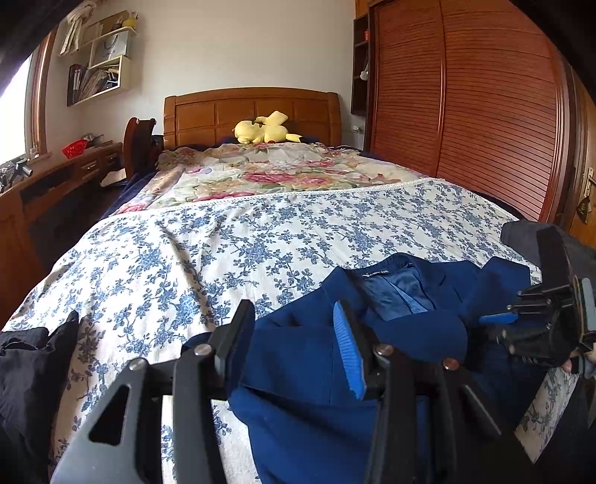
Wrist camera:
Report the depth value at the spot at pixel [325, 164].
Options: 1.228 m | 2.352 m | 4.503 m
1.228 m
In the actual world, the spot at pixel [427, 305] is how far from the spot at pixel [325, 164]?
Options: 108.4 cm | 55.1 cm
108.4 cm
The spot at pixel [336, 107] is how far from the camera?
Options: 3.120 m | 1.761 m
1.761 m
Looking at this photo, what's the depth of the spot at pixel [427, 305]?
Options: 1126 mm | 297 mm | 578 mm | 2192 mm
297 mm
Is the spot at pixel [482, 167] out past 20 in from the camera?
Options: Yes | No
Yes
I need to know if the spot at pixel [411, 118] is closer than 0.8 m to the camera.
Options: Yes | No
No
